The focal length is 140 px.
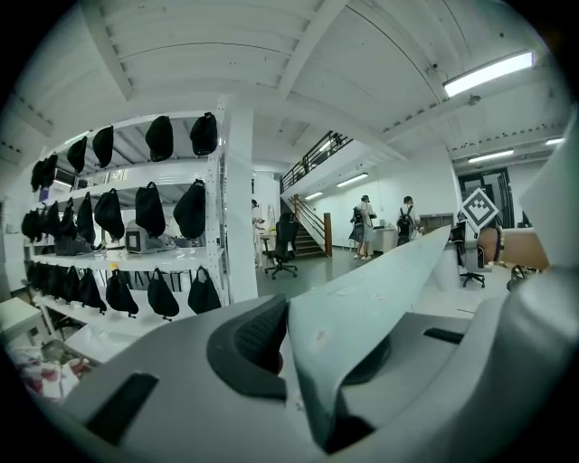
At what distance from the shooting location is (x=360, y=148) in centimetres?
248.0

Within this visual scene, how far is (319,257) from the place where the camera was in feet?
12.36

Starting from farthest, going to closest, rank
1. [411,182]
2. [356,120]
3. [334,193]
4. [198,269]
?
[334,193]
[411,182]
[356,120]
[198,269]

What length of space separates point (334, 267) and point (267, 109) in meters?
2.93

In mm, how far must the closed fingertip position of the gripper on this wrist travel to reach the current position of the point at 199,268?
656

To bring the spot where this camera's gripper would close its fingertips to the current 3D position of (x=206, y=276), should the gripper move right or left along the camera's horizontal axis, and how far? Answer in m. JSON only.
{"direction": "left", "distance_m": 0.407}

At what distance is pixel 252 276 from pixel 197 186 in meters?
0.88

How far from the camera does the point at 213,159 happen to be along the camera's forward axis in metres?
0.61

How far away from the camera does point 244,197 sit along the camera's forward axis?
1.14m

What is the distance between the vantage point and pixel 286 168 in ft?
22.69

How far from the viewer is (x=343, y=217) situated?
475.3cm

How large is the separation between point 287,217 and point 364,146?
7.152ft

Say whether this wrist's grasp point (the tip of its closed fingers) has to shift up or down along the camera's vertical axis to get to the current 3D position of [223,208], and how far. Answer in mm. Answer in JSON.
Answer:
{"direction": "up", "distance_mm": 228}

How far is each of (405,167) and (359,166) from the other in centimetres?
123.4

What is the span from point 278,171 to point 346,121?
558.2cm

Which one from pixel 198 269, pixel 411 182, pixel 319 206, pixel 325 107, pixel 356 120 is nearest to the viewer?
pixel 198 269

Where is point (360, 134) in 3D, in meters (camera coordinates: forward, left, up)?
(1.784, -1.098, 1.511)

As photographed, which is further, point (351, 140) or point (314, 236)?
point (314, 236)

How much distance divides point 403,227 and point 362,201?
45.04 inches

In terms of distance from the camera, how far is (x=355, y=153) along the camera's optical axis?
2.61m

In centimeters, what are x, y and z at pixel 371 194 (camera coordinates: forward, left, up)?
(364.3, -235.7, 101.1)

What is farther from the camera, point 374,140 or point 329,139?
point 329,139

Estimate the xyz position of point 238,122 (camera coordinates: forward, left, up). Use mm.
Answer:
(1093, 519, 1048)

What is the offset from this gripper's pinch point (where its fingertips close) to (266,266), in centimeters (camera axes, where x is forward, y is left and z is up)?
(283.3, 56.0, -77.3)

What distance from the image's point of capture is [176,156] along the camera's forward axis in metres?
0.93

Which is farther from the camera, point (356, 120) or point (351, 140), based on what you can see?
point (351, 140)

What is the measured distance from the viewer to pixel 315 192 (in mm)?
5496
